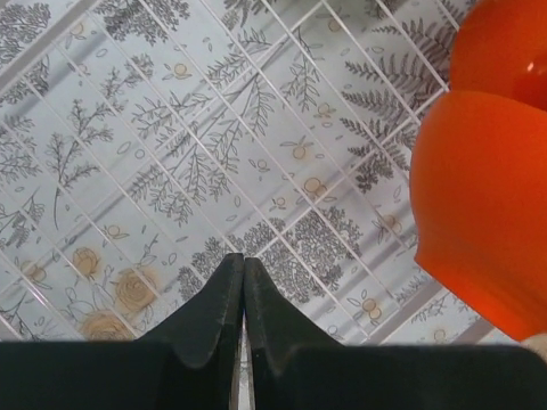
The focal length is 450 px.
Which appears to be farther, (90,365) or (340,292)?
(340,292)

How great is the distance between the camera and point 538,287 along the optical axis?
13.5 centimetres

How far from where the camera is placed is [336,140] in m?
0.31

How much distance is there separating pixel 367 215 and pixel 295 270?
6.3 centimetres

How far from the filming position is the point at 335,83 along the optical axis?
30.6cm

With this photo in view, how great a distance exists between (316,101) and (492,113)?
174 millimetres

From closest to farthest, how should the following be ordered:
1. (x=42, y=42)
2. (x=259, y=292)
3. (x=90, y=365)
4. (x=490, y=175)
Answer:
1. (x=90, y=365)
2. (x=259, y=292)
3. (x=490, y=175)
4. (x=42, y=42)

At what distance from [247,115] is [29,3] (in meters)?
0.16

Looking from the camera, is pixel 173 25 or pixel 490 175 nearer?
pixel 490 175

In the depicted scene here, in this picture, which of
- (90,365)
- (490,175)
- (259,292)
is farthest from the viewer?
(490,175)

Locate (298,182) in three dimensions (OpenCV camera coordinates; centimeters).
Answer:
(1.7, -1.5, 31.0)

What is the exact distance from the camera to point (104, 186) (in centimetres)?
29.5

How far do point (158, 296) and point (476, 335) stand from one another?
0.766ft

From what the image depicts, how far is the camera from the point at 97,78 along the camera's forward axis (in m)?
0.29

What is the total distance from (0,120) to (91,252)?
0.11m

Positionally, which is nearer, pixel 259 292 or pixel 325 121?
pixel 259 292

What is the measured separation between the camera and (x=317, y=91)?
305 millimetres

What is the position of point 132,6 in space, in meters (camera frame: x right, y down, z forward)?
(-0.092, -0.130, 0.286)

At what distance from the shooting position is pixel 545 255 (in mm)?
130

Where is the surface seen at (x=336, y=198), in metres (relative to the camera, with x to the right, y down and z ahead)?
(0.044, -0.004, 0.314)

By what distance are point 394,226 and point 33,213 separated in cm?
24.9

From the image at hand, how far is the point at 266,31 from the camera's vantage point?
29.8 centimetres

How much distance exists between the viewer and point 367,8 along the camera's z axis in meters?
0.30
